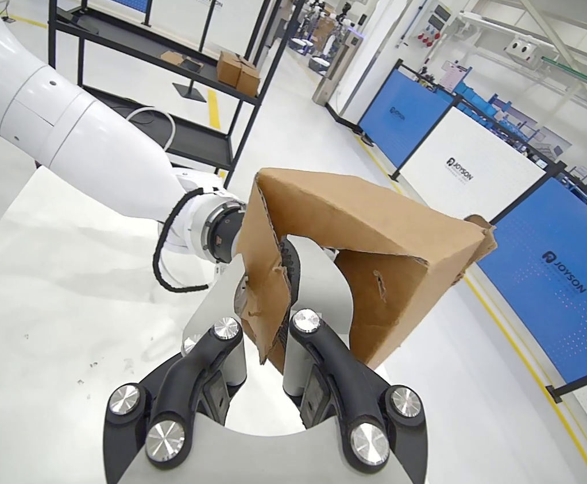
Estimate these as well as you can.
1. Which one's further back, point 223,229 or point 154,85?
point 154,85
2. Give the depth of point 38,49 relative to the camera.
1.92 meters
3. How far into the scene is point 86,14, counting from the camera?
1.08 meters
4. Quick one: depth of point 306,34?
4.39 meters
